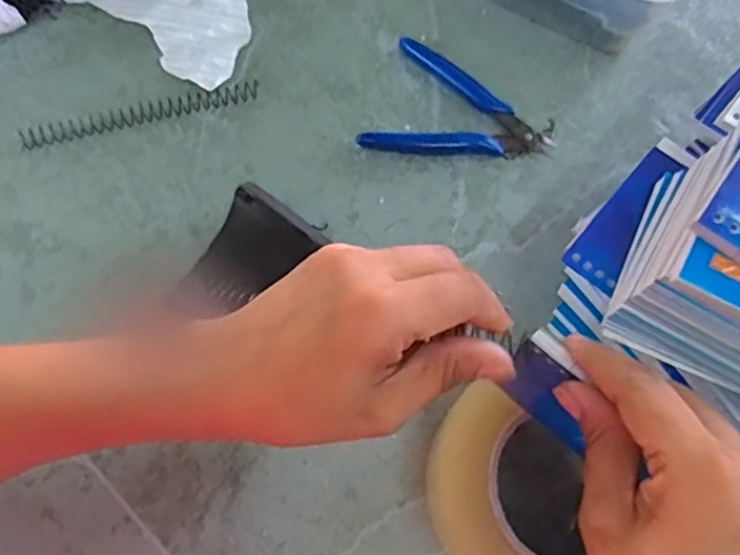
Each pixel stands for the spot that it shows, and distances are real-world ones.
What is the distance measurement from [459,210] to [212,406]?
23.5 cm

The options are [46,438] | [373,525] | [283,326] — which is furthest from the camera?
[373,525]

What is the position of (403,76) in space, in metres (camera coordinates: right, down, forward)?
(0.023, -0.138, 0.450)

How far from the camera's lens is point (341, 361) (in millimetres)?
215

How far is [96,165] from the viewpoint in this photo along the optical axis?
1.384ft

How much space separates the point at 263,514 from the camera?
0.349m

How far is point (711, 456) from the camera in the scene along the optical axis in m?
0.193

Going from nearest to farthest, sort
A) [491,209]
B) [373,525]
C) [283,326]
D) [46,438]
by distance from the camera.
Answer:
[283,326] → [46,438] → [373,525] → [491,209]

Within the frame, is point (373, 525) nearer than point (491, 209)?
Yes

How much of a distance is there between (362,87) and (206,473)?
26.5 cm

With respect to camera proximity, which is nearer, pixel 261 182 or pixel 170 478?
pixel 170 478

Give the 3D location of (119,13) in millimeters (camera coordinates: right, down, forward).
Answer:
(-176, -186, 459)

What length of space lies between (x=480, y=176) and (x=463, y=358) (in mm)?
206

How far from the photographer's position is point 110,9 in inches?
18.14

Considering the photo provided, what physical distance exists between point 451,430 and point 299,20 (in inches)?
12.24

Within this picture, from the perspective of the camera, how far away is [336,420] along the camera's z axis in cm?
22.6

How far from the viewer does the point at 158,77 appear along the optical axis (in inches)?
17.37

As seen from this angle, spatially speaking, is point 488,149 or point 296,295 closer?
point 296,295

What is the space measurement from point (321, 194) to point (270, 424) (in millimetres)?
219

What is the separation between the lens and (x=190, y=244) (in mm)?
410

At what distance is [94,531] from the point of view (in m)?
0.344

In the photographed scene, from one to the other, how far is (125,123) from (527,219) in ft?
0.884

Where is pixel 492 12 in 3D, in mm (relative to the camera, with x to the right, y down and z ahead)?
(89, -193, 476)
